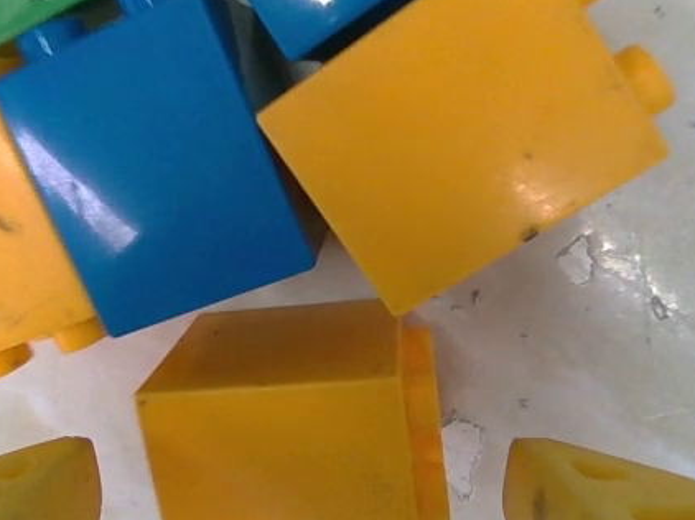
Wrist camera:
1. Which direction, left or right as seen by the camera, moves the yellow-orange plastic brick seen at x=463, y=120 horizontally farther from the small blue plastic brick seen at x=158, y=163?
Right.
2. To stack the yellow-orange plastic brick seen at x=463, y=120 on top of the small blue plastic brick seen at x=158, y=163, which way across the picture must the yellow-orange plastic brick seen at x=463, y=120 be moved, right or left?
Left.
